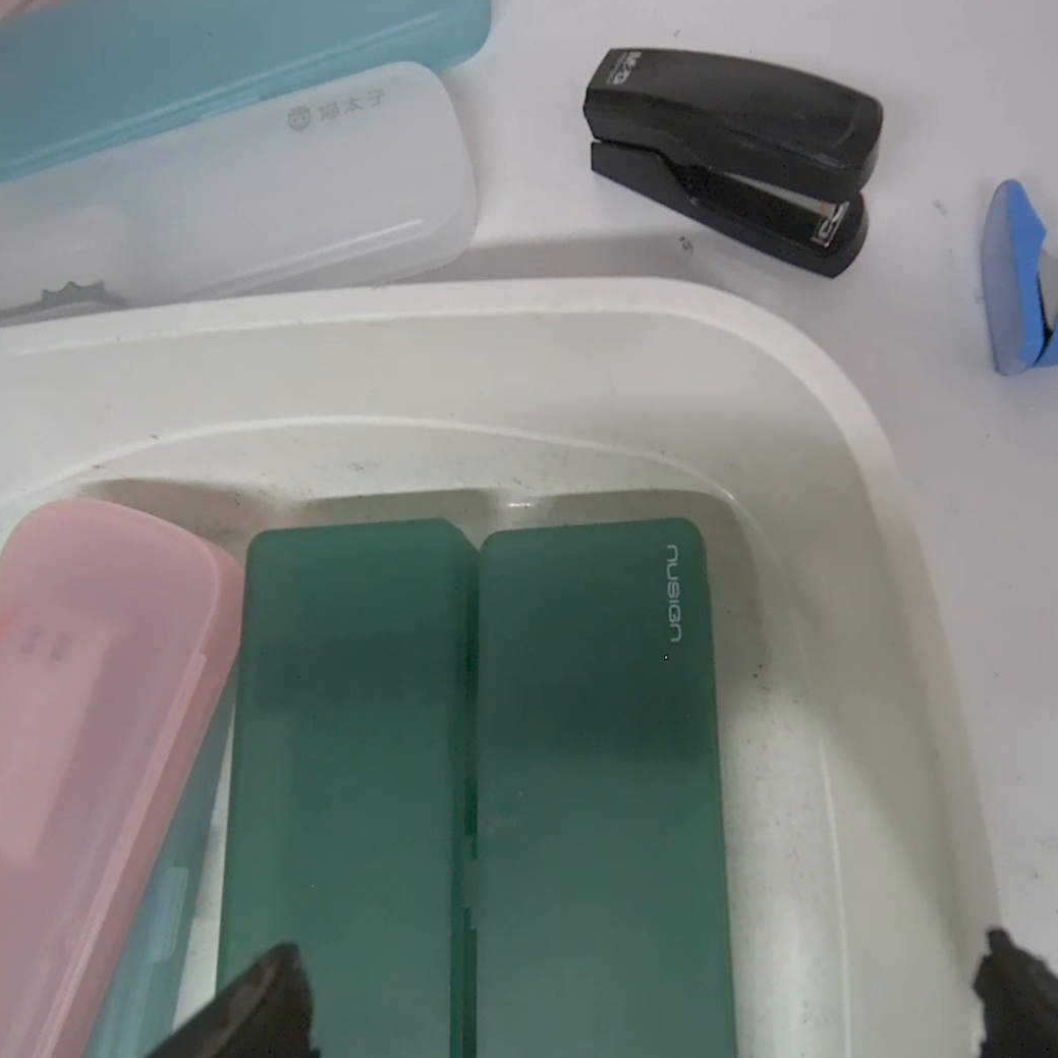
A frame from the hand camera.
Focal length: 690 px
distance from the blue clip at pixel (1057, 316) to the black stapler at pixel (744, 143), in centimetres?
11.2 centimetres

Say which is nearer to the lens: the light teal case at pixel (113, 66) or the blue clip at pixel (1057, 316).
The blue clip

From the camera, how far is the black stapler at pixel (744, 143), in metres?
0.220 metres

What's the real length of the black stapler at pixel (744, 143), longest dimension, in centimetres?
10.1 centimetres

